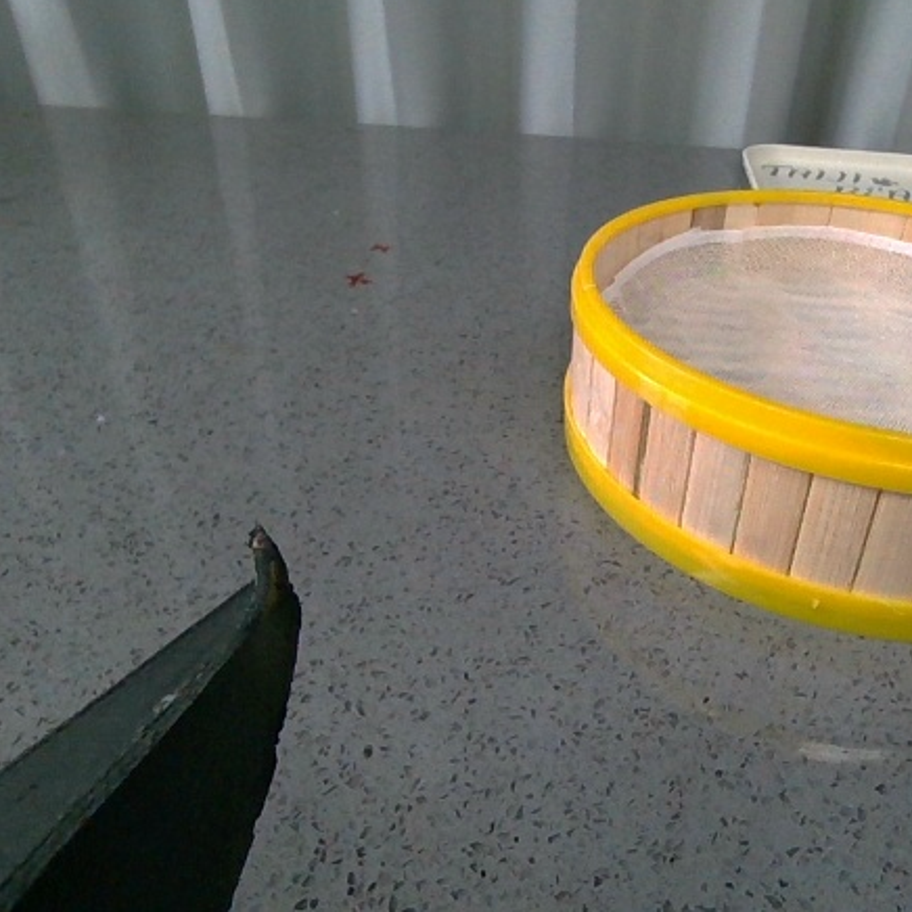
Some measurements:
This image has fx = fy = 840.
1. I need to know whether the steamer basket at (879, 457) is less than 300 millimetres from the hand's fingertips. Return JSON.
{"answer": true}
